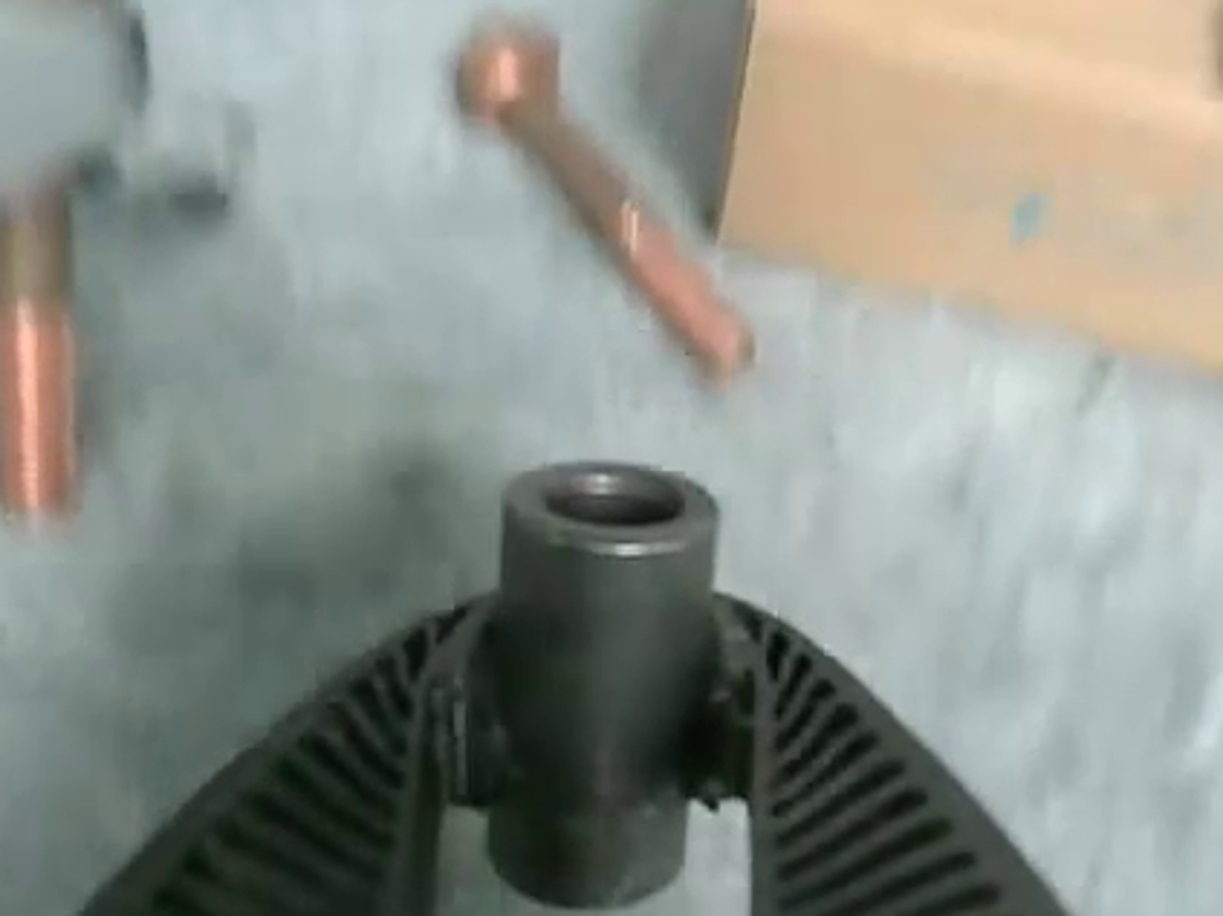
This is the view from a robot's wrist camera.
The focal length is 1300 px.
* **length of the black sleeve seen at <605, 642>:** 3.9 cm
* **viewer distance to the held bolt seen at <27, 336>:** 15.7 cm
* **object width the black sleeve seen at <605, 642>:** 2.1 cm
